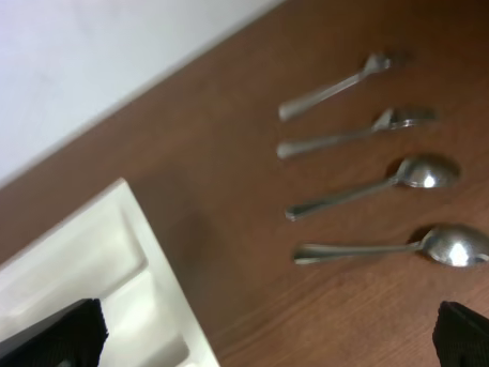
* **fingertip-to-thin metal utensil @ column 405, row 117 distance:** 356 mm
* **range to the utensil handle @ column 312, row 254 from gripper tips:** 266 mm
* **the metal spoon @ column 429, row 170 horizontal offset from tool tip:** 168 mm to the right
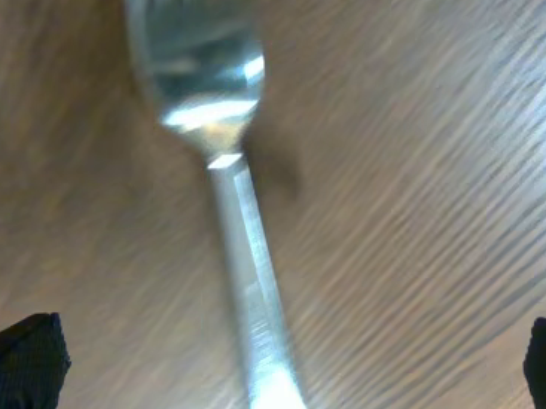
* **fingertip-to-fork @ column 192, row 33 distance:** 78 mm
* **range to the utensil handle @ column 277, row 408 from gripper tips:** 95 mm
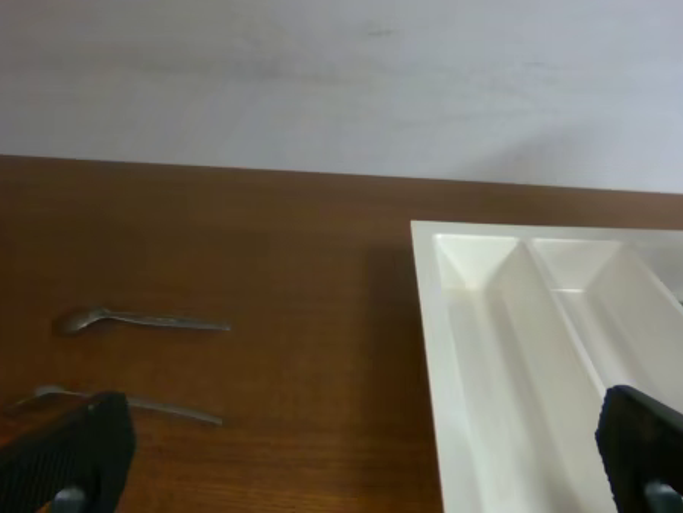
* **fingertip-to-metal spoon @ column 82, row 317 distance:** 353 mm
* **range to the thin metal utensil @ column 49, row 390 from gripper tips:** 302 mm
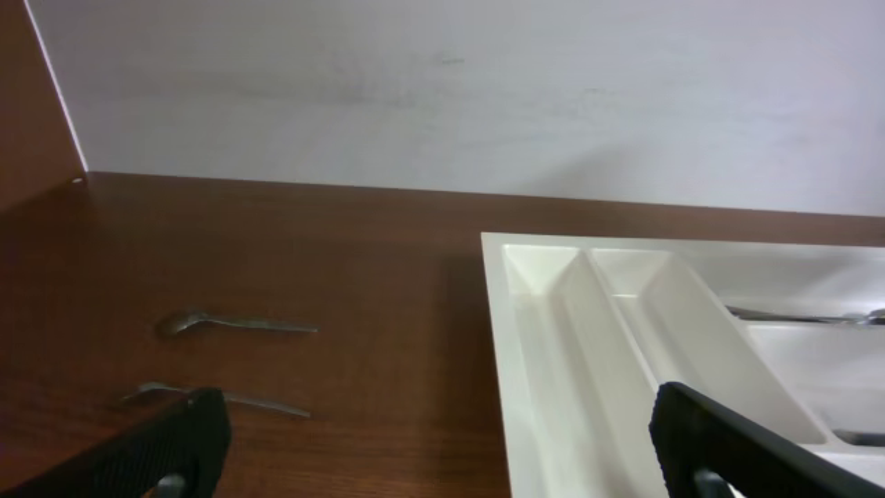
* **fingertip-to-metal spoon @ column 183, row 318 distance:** 354 mm
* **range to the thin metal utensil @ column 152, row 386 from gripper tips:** 302 mm
